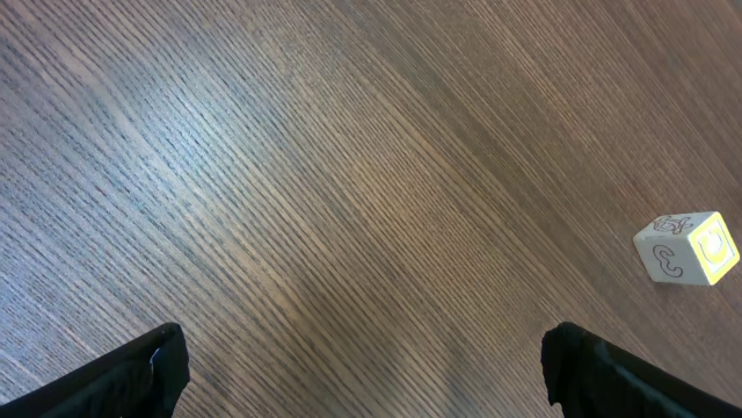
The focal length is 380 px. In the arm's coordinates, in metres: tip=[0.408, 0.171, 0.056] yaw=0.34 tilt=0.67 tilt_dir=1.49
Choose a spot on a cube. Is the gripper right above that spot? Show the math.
Cube: at (686, 249)
Going straight down, the gripper lands at: (320, 311)
Offset right in the picture ≈ 0.187 m
Offset up in the picture ≈ 0.028 m
Picture right, in the arm's axes = (cos(yaw), sin(yaw)) = (cos(0.34), sin(0.34)) = (0.943, 0.333)
Picture up, in the arm's axes = (-sin(yaw), cos(yaw)) = (-0.333, 0.943)
Move = offset right * picture right + offset up * picture up = 0.187 * (0.943, 0.333) + 0.028 * (-0.333, 0.943) = (0.167, 0.089) m
Goal = tip + move = (0.408, 0.171) + (0.167, 0.089) = (0.575, 0.260) m
Length of the move = sqrt(0.167^2 + 0.089^2) = 0.189 m
Lined up (within 0.02 m)? 0.189 >= 0.02, so no
